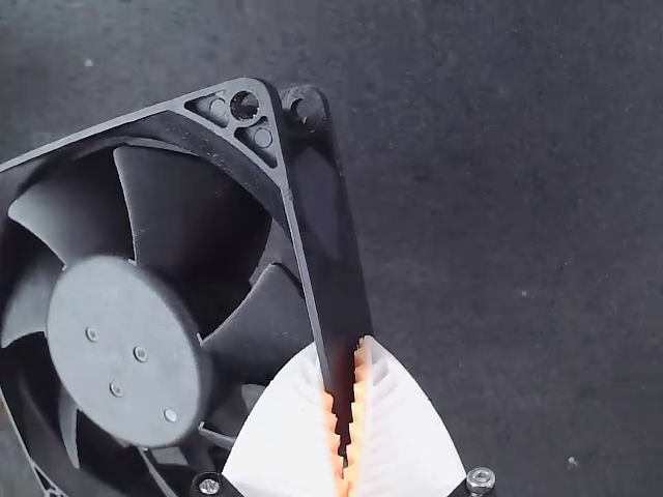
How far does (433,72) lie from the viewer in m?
0.189

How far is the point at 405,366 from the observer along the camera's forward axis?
0.217 meters

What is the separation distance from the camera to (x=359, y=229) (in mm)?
208

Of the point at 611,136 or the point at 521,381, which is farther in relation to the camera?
the point at 521,381

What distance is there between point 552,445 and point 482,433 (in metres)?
0.033

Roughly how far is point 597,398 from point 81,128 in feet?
0.805

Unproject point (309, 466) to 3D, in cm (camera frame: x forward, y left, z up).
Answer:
(11.1, 0.6, -4.2)

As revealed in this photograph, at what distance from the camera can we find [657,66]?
0.561 ft

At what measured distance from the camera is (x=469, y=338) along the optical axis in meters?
0.211

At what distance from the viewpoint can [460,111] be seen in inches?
7.48

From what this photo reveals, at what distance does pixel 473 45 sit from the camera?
183 millimetres

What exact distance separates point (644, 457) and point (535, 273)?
10.7 centimetres

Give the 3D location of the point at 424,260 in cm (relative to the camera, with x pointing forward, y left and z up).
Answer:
(20.7, -3.1, 0.0)

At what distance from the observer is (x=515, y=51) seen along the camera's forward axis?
18.1 centimetres

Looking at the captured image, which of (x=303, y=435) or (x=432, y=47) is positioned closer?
(x=303, y=435)

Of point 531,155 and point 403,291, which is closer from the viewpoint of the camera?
point 531,155

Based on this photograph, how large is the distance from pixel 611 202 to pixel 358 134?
0.319ft

